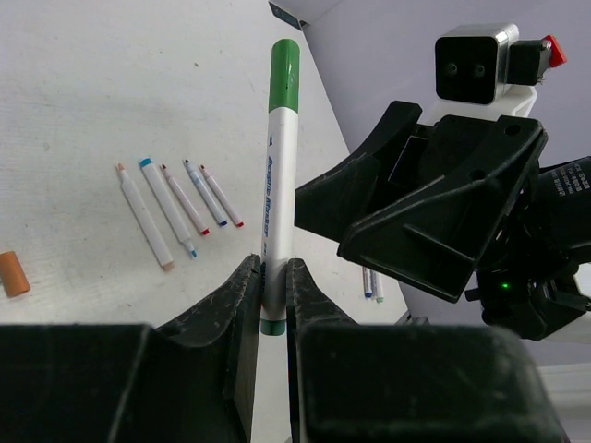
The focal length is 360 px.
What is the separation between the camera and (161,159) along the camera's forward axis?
39.4cm

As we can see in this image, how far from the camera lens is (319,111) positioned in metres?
0.747

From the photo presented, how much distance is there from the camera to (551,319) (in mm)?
288

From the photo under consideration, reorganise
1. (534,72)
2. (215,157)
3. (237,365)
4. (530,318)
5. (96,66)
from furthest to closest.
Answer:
1. (215,157)
2. (96,66)
3. (530,318)
4. (534,72)
5. (237,365)

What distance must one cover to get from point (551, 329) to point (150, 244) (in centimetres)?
36.0

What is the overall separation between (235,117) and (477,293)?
38.6 centimetres

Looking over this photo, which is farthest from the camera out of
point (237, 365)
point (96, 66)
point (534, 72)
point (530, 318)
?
point (96, 66)

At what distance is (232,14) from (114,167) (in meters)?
0.401

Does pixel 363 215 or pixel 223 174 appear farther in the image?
pixel 223 174

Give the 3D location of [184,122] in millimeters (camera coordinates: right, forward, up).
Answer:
(-127, 440, 125)

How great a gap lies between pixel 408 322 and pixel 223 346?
80.5 cm

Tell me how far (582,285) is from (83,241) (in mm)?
412

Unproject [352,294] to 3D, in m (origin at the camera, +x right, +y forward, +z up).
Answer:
(0.108, 0.615, -0.119)

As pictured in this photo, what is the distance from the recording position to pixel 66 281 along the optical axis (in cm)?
28.4

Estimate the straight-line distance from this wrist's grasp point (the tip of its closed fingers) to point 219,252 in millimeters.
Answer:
278

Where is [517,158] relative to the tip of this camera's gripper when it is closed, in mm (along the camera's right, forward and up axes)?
(120, 30, 50)

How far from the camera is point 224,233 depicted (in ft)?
1.420

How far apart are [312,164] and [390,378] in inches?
24.99

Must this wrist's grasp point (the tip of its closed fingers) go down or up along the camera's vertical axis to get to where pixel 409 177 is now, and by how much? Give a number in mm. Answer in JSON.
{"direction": "up", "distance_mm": 47}

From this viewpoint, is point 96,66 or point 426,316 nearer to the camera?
point 96,66

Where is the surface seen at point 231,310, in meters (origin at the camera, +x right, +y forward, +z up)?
(-0.014, 0.090, -0.021)

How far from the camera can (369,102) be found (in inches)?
32.34

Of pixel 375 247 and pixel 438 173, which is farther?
pixel 438 173

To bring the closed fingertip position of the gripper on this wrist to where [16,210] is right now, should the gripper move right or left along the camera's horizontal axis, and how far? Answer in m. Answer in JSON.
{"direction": "left", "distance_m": 0.202}

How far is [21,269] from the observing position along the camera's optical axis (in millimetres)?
257

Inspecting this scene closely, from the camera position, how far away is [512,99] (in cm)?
22.0

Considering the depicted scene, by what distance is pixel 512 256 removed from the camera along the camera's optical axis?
0.886 feet
